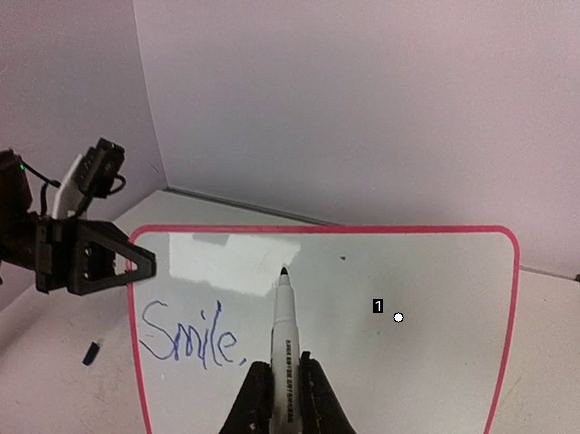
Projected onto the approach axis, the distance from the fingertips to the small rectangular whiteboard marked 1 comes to 9.9 cm.
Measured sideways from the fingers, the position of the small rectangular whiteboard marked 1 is 8.5 cm right.
